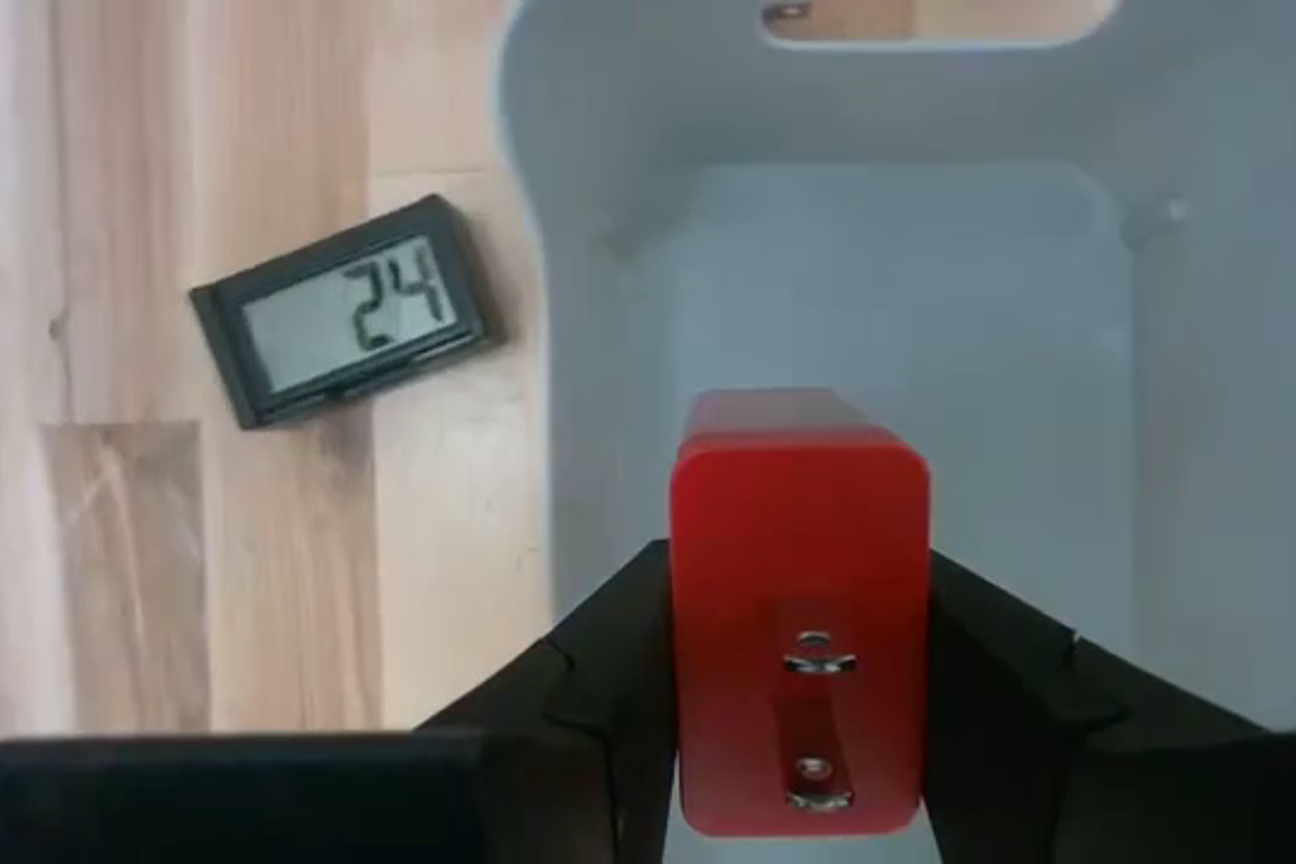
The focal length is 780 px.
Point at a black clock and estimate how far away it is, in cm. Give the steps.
Location: (344, 315)
Endpoints: (218, 364), (474, 265)
Span in pixels = sqrt((474 - 218)^2 + (364 - 265)^2) = 274 px
True span: about 6.3 cm
Distance = focal length * true span / span in pixels = 780 * 6.3 / 274 = 17.9 cm
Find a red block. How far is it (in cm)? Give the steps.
Location: (798, 481)
Endpoints: (675, 613), (925, 613)
Span in pixels = 925 - 675 = 250 px
True span: about 2.8 cm
Distance = focal length * true span / span in pixels = 780 * 2.8 / 250 = 8.7 cm
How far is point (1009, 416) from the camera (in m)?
0.190
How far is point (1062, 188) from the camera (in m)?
0.190
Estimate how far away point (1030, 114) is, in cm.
16.3
